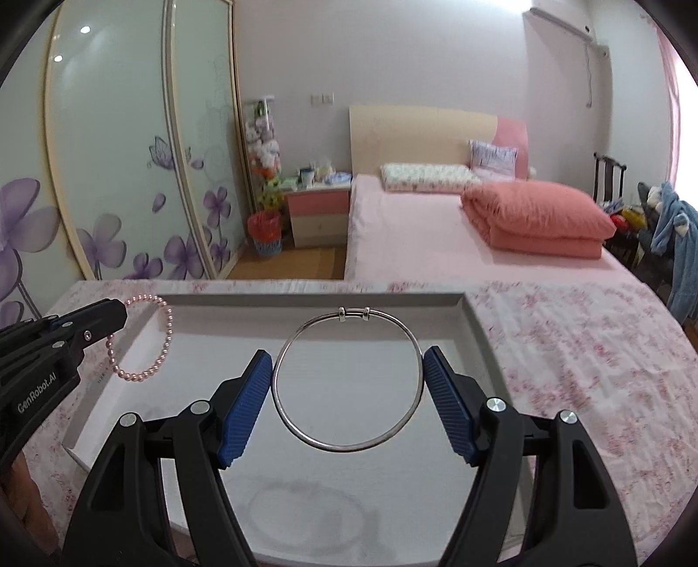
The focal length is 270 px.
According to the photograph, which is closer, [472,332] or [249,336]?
[472,332]

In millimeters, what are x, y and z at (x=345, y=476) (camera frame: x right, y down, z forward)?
(-2, 119, 135)

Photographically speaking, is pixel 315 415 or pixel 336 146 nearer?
pixel 315 415

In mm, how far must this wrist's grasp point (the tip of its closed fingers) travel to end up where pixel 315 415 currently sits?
76

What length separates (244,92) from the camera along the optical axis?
1633 mm

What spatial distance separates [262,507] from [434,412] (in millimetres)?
133

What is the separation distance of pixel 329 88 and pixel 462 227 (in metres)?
1.467

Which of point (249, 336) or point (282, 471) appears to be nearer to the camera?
point (282, 471)

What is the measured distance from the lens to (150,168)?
954 mm

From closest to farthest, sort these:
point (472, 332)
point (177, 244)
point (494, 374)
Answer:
point (494, 374) < point (472, 332) < point (177, 244)

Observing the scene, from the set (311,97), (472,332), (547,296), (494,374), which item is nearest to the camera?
(494,374)

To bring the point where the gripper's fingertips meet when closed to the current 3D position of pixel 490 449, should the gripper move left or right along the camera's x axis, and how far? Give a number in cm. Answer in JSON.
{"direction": "right", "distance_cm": 3.5}

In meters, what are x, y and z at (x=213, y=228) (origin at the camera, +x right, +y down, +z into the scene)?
(-0.882, -0.354, 1.574)

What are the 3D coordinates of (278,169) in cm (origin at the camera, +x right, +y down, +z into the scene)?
(-53.8, -87.7, 189.4)

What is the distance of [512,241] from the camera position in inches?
36.91

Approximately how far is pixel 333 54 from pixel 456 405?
2.253m

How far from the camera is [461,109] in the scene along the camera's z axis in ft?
5.420

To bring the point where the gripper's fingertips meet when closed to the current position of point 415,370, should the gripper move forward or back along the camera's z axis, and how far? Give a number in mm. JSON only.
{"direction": "forward", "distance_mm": 72}

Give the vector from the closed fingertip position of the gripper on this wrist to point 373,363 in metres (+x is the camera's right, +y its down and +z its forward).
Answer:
(0.019, 0.028, 0.081)

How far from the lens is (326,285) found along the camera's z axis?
288mm

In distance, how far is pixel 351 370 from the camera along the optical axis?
205 millimetres

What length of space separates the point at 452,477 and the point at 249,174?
2271 mm

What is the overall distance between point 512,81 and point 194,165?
246.8cm

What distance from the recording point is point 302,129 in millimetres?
1830

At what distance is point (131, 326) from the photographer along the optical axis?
8.13 inches

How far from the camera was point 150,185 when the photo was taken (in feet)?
3.213

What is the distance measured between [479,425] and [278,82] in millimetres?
2290
